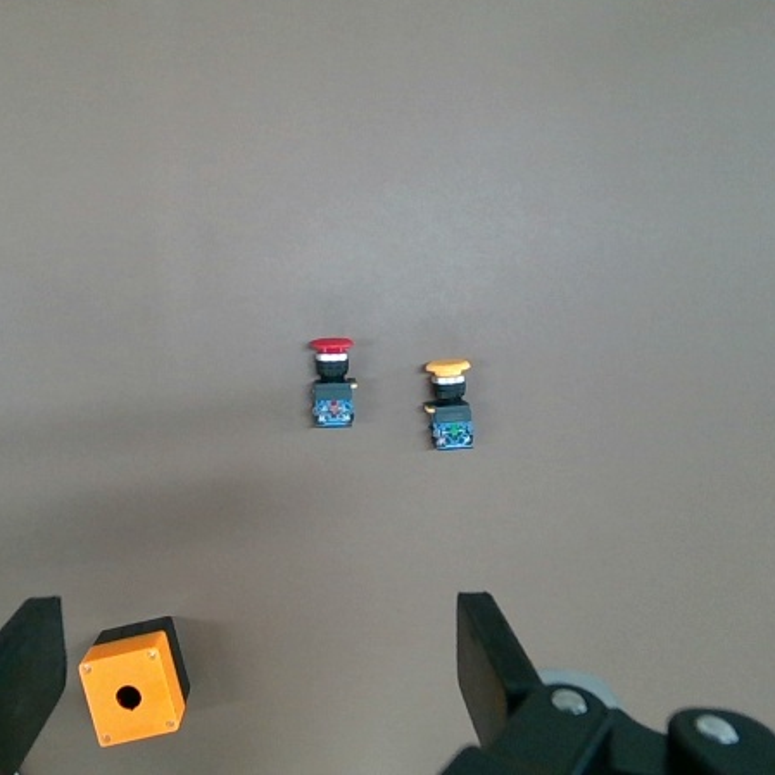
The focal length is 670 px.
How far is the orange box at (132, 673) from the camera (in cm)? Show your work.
Physical size ≈ 9.7 cm
Endpoints: (122, 626), (147, 735)
Apparent size = √((147 − 122)² + (735 − 626)²) = 112 px
Depth = focal length × physical size / apparent size = 670 × 9.7 / 112 = 58.0 cm
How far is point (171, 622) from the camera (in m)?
0.633
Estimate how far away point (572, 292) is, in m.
0.606
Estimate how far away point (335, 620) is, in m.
0.633
